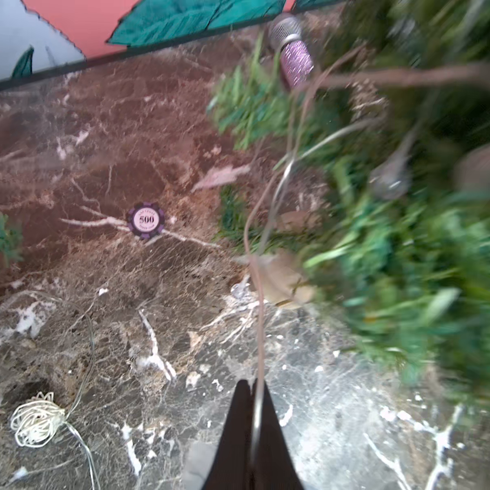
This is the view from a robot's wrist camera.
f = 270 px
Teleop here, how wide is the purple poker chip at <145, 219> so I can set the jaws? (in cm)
about 4.2 centimetres
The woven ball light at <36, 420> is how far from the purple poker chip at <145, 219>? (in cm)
about 18.5 centimetres
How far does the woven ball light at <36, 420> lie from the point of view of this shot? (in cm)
about 21.1 centimetres
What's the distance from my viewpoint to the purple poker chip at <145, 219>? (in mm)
about 308 millimetres
